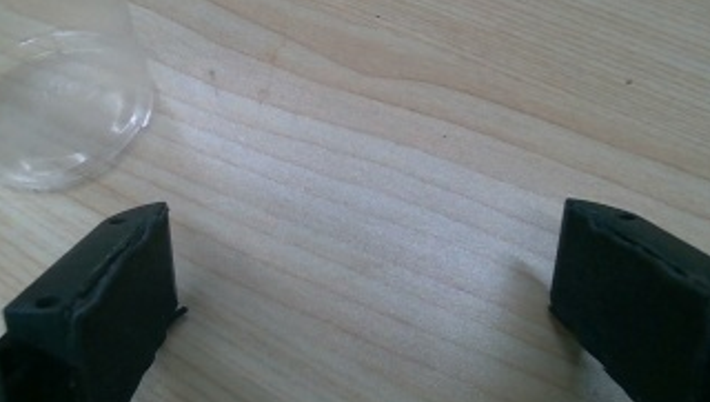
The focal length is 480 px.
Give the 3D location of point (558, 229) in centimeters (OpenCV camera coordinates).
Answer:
(4.6, 0.7, 11.4)

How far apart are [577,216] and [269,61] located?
3.54 inches

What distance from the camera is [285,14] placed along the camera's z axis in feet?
0.467

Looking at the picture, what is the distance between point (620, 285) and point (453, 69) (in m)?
0.080

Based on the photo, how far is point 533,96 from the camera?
0.132 metres

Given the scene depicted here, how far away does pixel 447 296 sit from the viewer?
0.105 metres

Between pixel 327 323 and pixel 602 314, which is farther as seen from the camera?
pixel 327 323

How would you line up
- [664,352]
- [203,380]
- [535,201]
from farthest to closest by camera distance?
[535,201]
[203,380]
[664,352]

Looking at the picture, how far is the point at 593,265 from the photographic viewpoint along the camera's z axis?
7.8cm

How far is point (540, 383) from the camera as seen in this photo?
0.098m

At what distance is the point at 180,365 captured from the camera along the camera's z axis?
0.095 metres

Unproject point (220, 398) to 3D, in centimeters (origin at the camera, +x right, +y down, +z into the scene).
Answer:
(-2.6, 3.8, 9.2)

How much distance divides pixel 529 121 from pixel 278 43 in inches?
2.84

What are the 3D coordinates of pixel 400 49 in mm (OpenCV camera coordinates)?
(13, -43, 138)

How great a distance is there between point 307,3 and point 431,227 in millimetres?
81

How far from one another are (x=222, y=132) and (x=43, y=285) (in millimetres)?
68

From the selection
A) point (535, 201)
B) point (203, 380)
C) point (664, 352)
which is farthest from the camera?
point (535, 201)

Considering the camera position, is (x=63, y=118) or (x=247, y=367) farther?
(x=63, y=118)

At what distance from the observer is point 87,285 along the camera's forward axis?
6.0 centimetres

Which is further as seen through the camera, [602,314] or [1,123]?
[1,123]

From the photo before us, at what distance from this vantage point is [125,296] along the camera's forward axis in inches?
2.65

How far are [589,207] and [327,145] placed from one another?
0.062 metres

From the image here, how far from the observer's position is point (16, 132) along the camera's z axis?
0.118 metres
